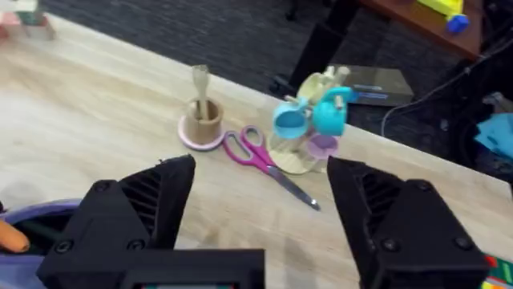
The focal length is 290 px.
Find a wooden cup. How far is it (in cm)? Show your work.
Location: (202, 129)
Edge pixels: (185, 120), (220, 123)
Apparent span = √((220 - 185)² + (123 - 120)²) = 35 px
Actual span ≈ 5.5 cm
Depth = focal length × actual span / apparent span = 290 × 5.5 / 35 = 45.6 cm
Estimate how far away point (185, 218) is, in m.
0.437
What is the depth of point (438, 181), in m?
0.581
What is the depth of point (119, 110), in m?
0.504
